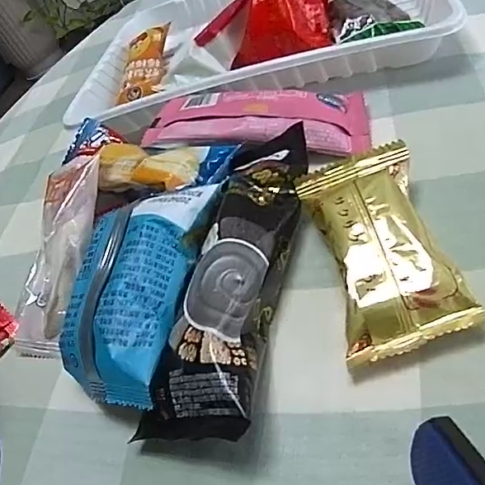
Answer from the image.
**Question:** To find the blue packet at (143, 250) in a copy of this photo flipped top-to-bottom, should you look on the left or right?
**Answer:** left

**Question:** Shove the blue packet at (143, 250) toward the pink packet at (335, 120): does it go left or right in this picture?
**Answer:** right

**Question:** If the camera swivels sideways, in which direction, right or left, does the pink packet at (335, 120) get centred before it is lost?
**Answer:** right

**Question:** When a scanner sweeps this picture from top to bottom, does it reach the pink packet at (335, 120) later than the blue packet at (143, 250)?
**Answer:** no

